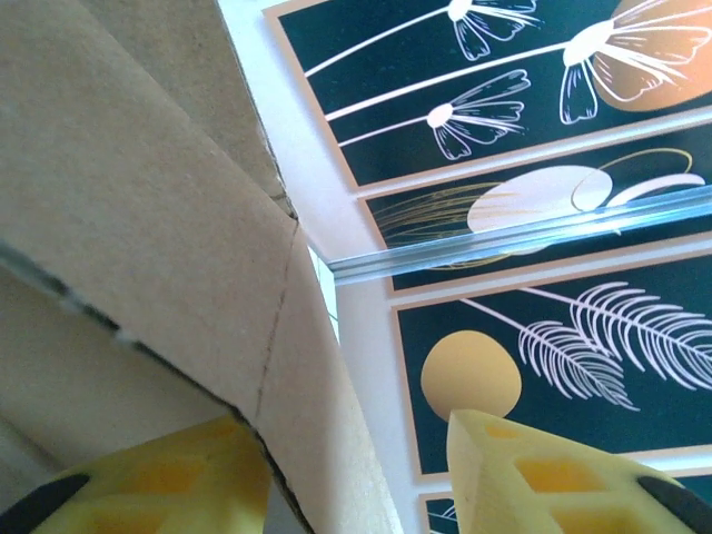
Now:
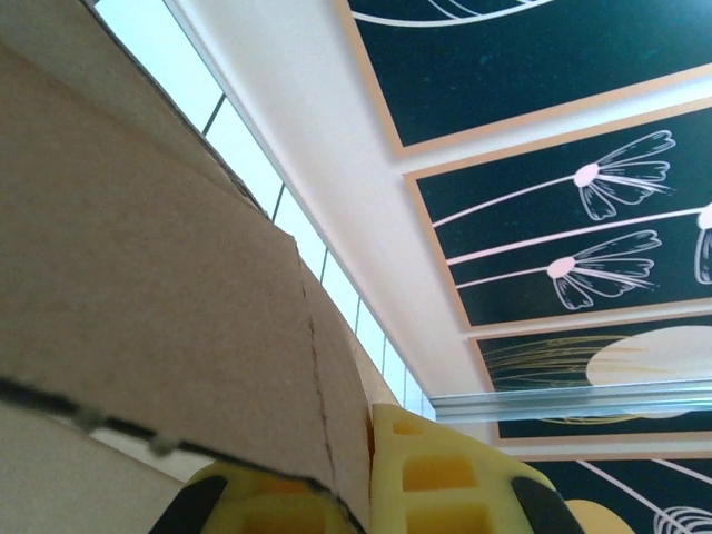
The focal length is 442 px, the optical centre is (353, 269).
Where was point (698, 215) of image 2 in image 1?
[563, 51]
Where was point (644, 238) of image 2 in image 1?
[516, 79]
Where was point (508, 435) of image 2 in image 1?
[402, 287]
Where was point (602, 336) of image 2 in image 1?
[480, 184]
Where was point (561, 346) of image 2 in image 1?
[444, 198]
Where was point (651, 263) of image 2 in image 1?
[521, 105]
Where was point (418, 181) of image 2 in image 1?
[281, 19]
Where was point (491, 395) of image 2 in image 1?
[384, 253]
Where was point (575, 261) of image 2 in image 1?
[453, 108]
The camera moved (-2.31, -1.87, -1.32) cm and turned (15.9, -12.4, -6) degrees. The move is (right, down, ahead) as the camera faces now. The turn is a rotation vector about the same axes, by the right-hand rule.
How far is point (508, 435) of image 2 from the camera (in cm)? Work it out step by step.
Same point in image 1: (402, 287)
Lens distortion: small
Without the rotation = (402, 287) rotated by (-15.9, 12.4, 6) degrees = (500, 430)
Parallax in x = 500 - 508 = -8 px, too small to triangulate
Depth ≈ 83.9 cm
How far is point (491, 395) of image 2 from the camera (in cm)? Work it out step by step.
Same point in image 1: (384, 253)
Lens distortion: small
Without the rotation = (384, 253) rotated by (-15.9, 12.4, 6) degrees = (481, 389)
Parallax in x = 481 - 491 = -10 px
Pixels from centre = 481 - 353 = 128 px
Depth = (focal length · move right - pixels from centre · move ahead) / parallax = (442 · (-2.31) - 128 · (-1.32)) / (-10) = (-1021.02 - (-168.96)) / (-10) = -852.06 / (-10) = 85.2 cm
